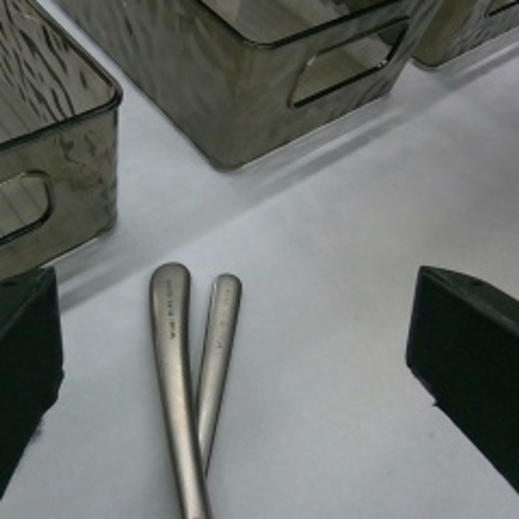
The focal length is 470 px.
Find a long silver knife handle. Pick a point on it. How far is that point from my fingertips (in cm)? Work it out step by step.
Where the fingertips would meet: pixel (238, 290), depth ≈ 11.4 cm
Long silver knife handle: pixel (225, 288), depth ≈ 21.2 cm
Ahead = object depth - fingertip depth = 21.2 - 11.4 = 9.8 cm
Right of the fingertips ≈ 0.3 cm
Down from the fingertips ≈ 0.6 cm
Total distance = √(ahead² + right² + down²) = √(9.8² + 0.3² + 0.6²) = 9.8 cm
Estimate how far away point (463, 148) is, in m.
0.290
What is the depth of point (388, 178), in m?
0.267
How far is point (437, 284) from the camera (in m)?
0.088
